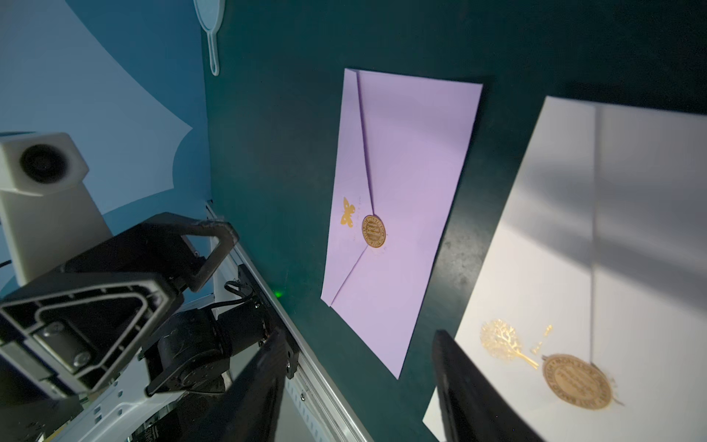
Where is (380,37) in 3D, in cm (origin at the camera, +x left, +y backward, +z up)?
(-1.8, -16.7, 10.6)

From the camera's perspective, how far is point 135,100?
428mm

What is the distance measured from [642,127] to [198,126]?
23.61 inches

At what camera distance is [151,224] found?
0.180 metres

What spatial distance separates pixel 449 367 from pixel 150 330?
0.506ft

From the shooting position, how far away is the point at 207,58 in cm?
42.2

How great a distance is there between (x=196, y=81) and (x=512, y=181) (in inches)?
21.44

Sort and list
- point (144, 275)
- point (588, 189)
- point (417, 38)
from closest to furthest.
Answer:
point (588, 189)
point (144, 275)
point (417, 38)

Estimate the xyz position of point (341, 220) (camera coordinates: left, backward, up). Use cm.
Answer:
(1.2, -23.3, -1.2)

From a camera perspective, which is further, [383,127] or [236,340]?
[236,340]

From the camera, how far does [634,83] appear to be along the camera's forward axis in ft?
0.303

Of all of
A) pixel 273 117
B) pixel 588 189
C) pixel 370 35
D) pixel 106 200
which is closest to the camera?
pixel 588 189

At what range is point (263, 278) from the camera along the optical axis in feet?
1.373

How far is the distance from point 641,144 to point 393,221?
0.415ft

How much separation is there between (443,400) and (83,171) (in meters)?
0.232

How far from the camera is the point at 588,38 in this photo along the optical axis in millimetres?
99

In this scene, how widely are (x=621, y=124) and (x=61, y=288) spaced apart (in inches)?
10.27

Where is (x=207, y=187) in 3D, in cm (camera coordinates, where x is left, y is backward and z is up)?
(33.5, -56.6, 4.1)

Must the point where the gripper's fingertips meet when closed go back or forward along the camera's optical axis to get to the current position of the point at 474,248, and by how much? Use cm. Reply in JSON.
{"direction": "forward", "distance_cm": 5.1}

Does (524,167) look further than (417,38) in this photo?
No

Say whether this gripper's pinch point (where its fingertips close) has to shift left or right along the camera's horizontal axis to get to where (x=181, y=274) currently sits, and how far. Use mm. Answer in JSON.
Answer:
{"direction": "left", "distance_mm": 131}

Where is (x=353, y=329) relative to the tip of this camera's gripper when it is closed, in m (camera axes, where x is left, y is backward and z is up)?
(0.001, -0.155, -0.065)

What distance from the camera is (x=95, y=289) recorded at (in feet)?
0.425

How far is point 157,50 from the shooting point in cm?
41.5

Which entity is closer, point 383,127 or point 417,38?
point 417,38

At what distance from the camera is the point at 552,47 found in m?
0.107

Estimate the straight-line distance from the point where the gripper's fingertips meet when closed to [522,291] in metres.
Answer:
0.096
